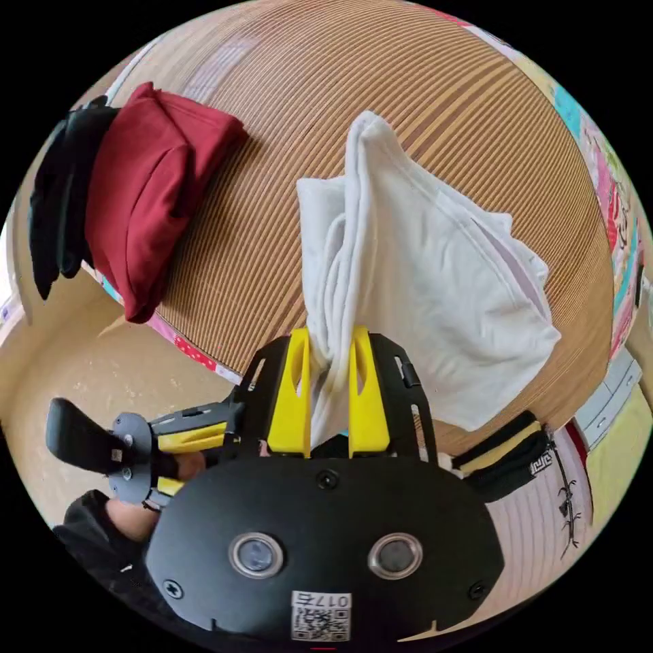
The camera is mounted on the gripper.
The scene depth at the surface at 313,498 is 0.040 m.
The scene depth at the surface at 326,493 is 0.041 m.
Measured in 3D, the distance from the surface at 313,498 to the surface at 326,493 is 0.004 m.
